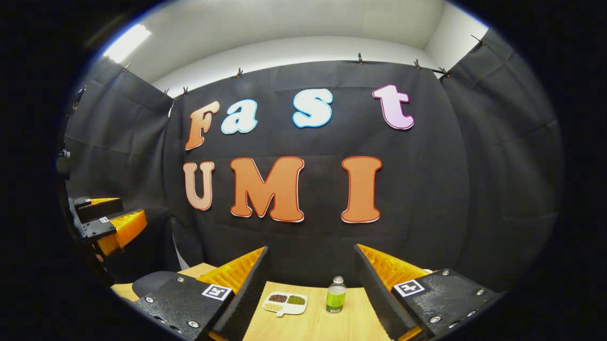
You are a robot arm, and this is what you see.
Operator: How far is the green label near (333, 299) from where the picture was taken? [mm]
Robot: Estimated at 357 millimeters.
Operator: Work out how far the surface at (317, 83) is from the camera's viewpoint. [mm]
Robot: That's 720 millimeters.
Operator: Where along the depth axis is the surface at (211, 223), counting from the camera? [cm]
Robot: 75.0 centimeters or so.
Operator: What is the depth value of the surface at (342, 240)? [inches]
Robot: The depth is 24.1 inches.
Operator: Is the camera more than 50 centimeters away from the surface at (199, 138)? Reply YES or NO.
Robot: YES.
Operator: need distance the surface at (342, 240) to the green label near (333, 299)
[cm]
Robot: Around 28.8 centimeters, point to point.
